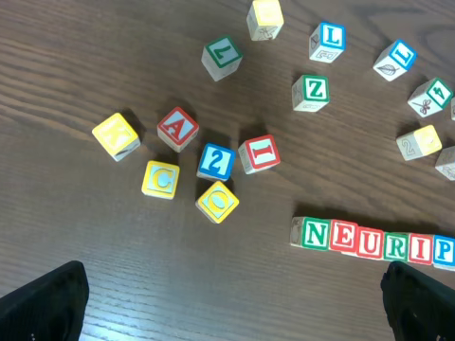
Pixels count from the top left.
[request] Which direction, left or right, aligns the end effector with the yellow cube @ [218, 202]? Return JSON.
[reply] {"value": "left"}
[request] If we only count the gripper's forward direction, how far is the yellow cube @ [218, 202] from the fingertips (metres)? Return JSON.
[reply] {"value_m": 0.176}
